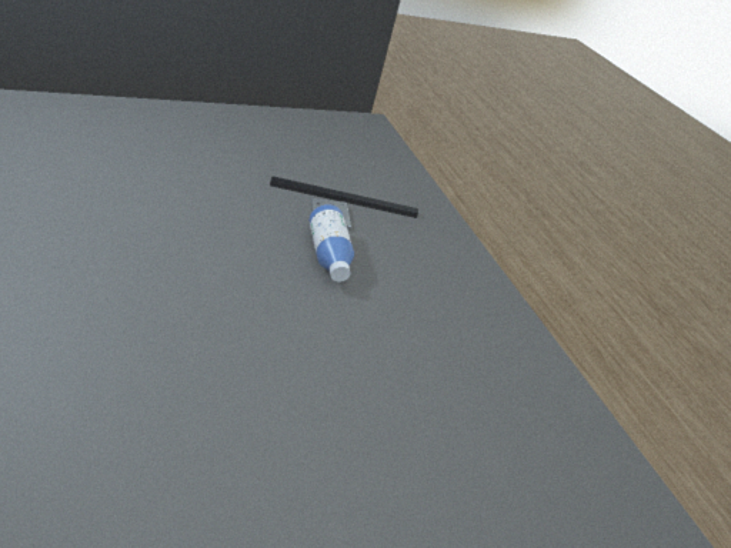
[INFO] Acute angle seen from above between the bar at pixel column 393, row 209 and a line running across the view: 2 degrees
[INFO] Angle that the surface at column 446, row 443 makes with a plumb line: 90 degrees
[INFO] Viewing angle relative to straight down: 52 degrees
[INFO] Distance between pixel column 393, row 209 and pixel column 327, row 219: 199 mm
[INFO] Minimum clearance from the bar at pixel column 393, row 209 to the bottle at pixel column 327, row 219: 104 mm
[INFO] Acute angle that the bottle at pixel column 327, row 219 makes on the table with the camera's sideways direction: 78 degrees
